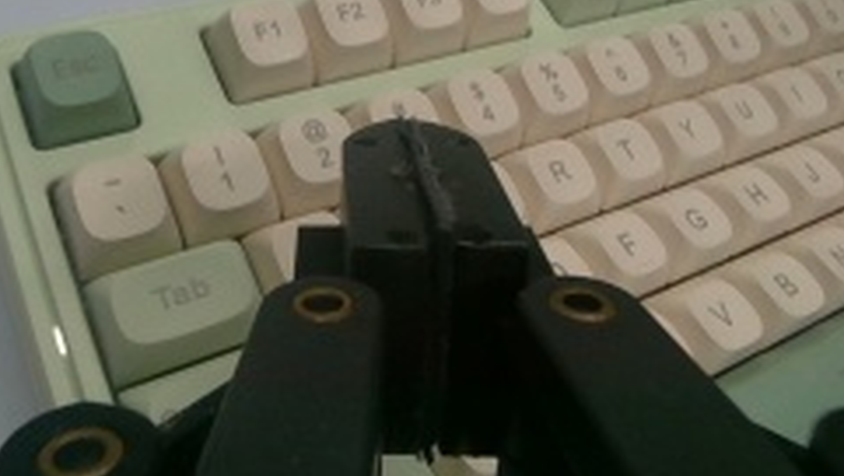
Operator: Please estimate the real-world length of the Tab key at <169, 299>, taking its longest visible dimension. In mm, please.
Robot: 26 mm
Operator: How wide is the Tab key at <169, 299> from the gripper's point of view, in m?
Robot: 0.017 m
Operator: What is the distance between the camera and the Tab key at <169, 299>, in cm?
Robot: 12.2 cm
